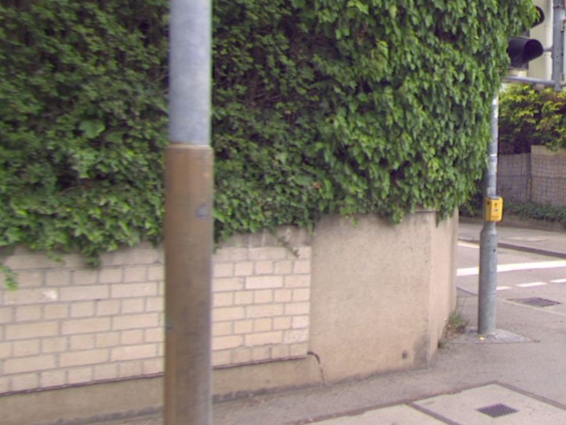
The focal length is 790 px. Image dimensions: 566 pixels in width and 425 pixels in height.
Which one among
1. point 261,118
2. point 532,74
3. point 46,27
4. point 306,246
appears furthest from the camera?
point 532,74

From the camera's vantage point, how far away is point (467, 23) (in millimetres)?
5053

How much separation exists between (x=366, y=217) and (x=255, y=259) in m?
0.84

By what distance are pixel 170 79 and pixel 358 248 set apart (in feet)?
5.19

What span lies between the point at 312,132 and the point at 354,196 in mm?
505

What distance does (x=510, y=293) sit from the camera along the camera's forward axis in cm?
940

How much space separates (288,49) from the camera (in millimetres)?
4822

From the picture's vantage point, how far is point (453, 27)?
5118 millimetres

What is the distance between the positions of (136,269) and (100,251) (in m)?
0.21

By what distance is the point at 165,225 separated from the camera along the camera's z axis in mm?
4491

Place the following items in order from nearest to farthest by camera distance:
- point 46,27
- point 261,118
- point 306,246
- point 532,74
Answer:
point 46,27
point 261,118
point 306,246
point 532,74

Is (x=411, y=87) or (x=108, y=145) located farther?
(x=411, y=87)

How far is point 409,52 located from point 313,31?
60cm

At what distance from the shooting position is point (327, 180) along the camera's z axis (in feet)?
16.1

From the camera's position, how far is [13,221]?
13.6 ft

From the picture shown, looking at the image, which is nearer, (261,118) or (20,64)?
(20,64)

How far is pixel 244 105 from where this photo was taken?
459 cm

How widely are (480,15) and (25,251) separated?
3081 millimetres

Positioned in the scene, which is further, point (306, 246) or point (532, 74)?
point (532, 74)

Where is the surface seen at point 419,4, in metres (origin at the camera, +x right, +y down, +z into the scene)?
(0.84, -1.24, 4.81)

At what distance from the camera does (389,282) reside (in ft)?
17.5

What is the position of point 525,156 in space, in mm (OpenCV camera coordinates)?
(5653, -1236, 17868)

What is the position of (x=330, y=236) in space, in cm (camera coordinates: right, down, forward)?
(31, 14, 508)
